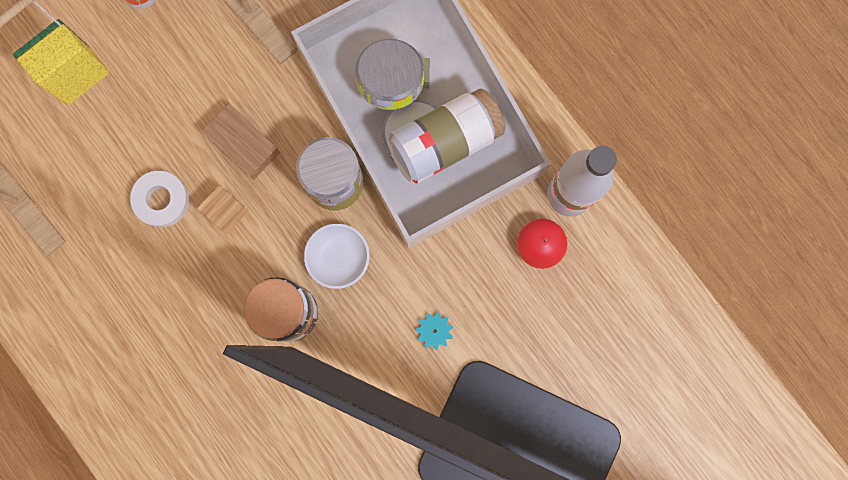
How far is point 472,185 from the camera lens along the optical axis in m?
1.276

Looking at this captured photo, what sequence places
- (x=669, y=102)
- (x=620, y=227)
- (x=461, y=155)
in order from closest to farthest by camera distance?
(x=461, y=155) < (x=620, y=227) < (x=669, y=102)

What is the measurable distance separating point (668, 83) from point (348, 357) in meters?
1.176

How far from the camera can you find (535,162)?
49.67 inches

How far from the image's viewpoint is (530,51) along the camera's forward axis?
2.133 metres

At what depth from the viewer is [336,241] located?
1267 mm

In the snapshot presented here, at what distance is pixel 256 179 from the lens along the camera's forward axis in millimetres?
1279

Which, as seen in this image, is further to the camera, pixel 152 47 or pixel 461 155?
pixel 152 47

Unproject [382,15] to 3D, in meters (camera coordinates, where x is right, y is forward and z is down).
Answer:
(-0.055, 1.301, -0.296)

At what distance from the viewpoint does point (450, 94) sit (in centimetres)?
128.9

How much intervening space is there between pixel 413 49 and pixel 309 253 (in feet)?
0.942

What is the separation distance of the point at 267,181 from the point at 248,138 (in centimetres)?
6.2

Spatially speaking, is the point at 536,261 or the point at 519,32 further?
the point at 519,32

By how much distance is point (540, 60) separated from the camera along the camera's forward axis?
6.991 ft

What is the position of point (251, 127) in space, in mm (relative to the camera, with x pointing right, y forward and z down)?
(-219, 1254, -143)

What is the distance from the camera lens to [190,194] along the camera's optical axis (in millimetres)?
1277

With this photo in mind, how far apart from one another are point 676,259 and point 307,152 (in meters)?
0.490
